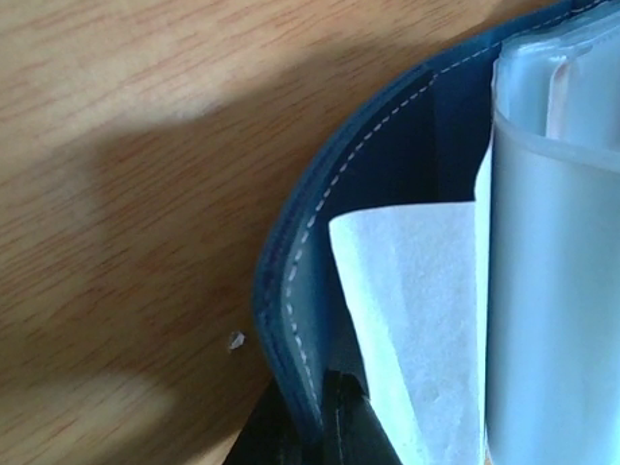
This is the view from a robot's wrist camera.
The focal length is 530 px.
Question: camera to the spot at pixel (80, 316) distance pls
I need it in centimeters. Tell me briefly.
Answer: Looks like 6.8 cm.

Question: The spot at pixel (275, 413): more than 20 cm from the lens or not?
Answer: no

Question: Between the spot at pixel (409, 375) and the spot at pixel (275, 413), what's the distance (centimeters)? Tell me briefly.
Answer: Roughly 2.7 cm in a straight line.

Question: the spot at pixel (88, 309) vs the spot at pixel (400, 65), which is further away
Tell me briefly.
Answer: Farther: the spot at pixel (400, 65)

Question: At what distance from the camera does the spot at pixel (429, 406) appear (centimeters)? Answer in a sentence.
Answer: It's 9.8 cm away.

